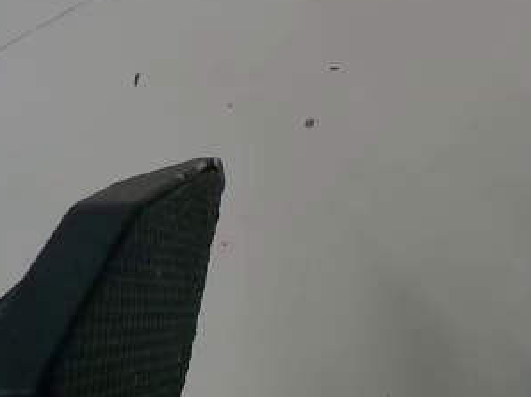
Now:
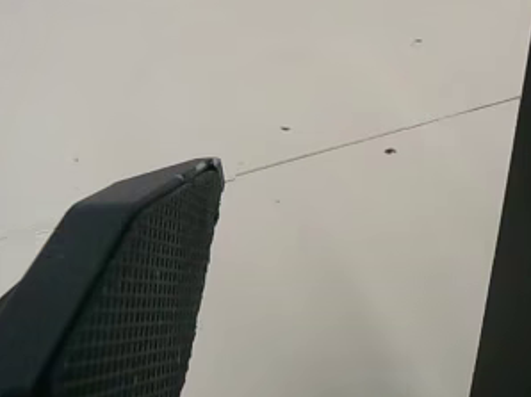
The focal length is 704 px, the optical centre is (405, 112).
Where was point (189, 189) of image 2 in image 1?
on the gripper
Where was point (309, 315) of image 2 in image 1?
out of view
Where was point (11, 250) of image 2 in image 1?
out of view
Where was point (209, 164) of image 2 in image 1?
on the gripper
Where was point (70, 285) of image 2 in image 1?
on the gripper
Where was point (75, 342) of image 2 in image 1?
on the gripper
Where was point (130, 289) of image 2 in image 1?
on the gripper
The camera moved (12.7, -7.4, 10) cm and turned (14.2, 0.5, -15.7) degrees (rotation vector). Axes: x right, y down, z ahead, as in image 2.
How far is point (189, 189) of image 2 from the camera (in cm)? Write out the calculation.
Match in image 1: it moves with the camera, so can't triangulate
Depth by eye: about 8.8 cm
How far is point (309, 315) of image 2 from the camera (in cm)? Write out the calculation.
Match in image 1: out of view, so can't triangulate
Depth by eye: about 18.7 cm
